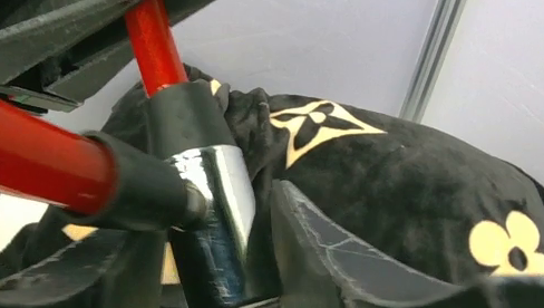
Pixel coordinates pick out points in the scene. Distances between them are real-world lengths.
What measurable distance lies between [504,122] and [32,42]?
28.85 inches

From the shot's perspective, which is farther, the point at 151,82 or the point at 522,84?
the point at 522,84

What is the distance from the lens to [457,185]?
52.6 cm

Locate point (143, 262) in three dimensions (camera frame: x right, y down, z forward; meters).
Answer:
(-0.027, 0.023, 0.100)

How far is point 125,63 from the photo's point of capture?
0.164 meters

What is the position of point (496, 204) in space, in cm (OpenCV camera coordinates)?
(23.2, 5.2, 52.7)

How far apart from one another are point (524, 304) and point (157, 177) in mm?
70

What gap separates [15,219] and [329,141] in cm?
45.7

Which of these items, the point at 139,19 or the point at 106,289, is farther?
the point at 139,19

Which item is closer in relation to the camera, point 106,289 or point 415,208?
point 106,289

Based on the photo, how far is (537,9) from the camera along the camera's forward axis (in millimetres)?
671

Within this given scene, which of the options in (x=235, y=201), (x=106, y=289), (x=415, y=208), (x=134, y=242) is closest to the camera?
(x=106, y=289)

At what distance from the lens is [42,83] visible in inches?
6.46

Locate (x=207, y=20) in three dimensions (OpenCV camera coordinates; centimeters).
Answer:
(-9.9, -20.4, 72.4)

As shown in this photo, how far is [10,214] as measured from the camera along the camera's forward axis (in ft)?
2.180

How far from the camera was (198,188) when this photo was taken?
0.119 m

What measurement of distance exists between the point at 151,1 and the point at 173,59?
0.019m

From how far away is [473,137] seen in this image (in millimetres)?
804

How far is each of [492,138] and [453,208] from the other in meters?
0.310

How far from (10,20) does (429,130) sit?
54.2 centimetres

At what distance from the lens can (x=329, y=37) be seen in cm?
80.0

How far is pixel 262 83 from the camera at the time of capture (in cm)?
82.0

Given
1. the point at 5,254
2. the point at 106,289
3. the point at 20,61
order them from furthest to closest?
the point at 5,254
the point at 20,61
the point at 106,289
